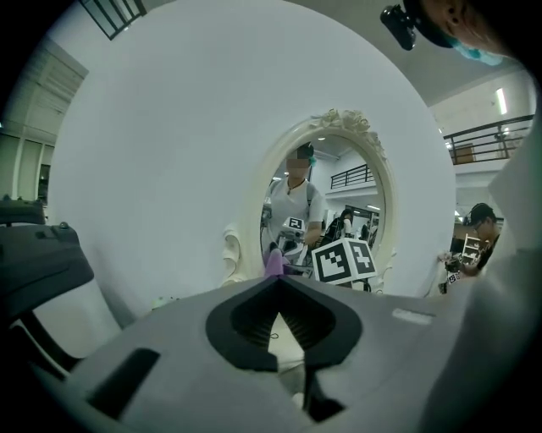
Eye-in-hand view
Prompt: If I'm looking through this camera, how far away is point (384, 160)?
Options: 53.0cm | 22.4cm | 34.5cm
Response: 34.5cm

Prompt: If I'm looking through this camera, how far away is point (195, 106)?
Options: 56.1cm | 26.2cm
Response: 26.2cm

Prompt: If I'm looking through this camera, how far away is point (389, 232)?
Options: 71.7cm | 38.6cm
Response: 38.6cm

Prompt: If I'm looking through this camera, how far away is point (191, 194)?
Options: 13.6cm | 19.5cm | 27.9cm
Response: 27.9cm

Prompt: If I'm looking through this camera, how far away is point (316, 301)?
Options: 3.1cm | 6.4cm
Response: 6.4cm

Prompt: If I'm looking through this camera, how far away is point (197, 205)?
Options: 19.1cm | 42.0cm | 28.3cm
Response: 28.3cm

Prompt: is point (279, 126) closer than 50cm to the camera
Options: Yes | No
Response: Yes

